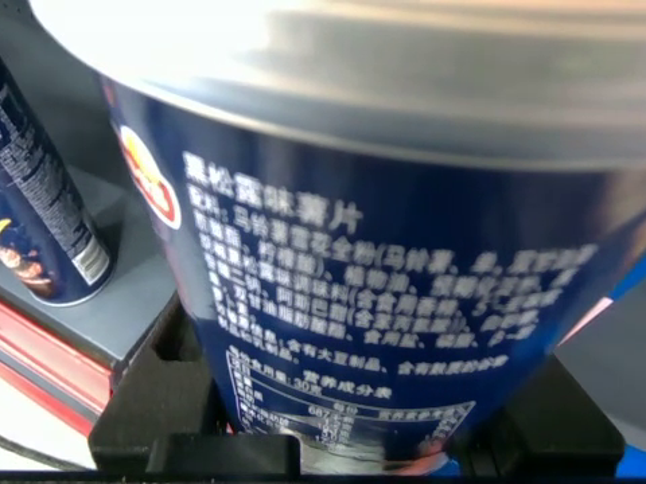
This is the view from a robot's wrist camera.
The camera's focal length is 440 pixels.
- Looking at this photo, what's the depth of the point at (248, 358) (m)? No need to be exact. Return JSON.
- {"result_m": 0.07}
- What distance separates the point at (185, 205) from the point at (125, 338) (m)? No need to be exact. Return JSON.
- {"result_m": 0.32}
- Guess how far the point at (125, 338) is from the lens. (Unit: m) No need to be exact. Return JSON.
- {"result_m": 0.32}
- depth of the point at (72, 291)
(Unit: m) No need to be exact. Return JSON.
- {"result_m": 0.32}
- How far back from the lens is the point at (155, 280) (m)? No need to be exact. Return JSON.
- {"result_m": 0.35}
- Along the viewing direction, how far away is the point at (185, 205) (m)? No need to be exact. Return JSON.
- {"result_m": 0.05}
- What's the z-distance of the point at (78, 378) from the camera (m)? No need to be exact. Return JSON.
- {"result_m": 0.32}
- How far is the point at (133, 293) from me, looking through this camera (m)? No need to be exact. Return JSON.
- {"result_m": 0.35}
